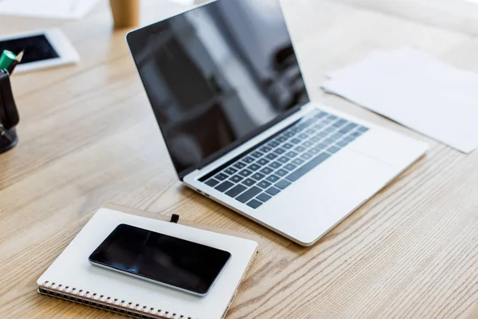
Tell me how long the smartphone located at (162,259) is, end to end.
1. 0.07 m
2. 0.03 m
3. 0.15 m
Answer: 3
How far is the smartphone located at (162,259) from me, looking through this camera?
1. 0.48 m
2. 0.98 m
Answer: 2
